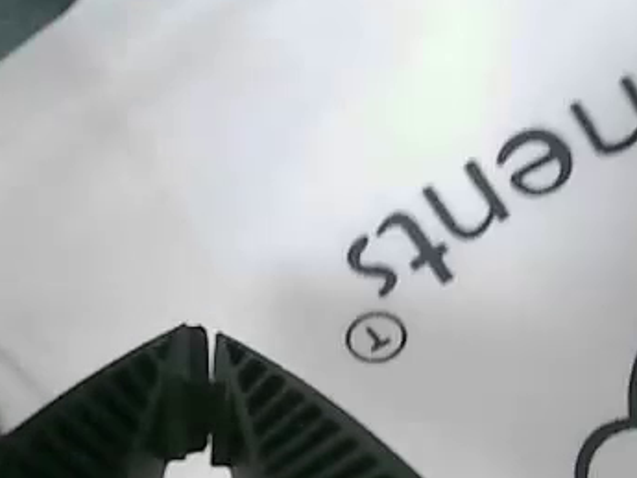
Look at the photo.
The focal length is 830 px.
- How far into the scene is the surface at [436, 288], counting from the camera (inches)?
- 6.8in.
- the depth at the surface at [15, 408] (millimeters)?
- 179mm.
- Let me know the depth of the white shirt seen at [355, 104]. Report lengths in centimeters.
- 16.5cm.
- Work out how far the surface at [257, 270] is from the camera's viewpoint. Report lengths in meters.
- 0.170m.
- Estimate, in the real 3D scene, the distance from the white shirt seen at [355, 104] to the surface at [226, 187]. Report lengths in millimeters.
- 31mm.
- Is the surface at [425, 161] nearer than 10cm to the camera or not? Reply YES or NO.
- NO.
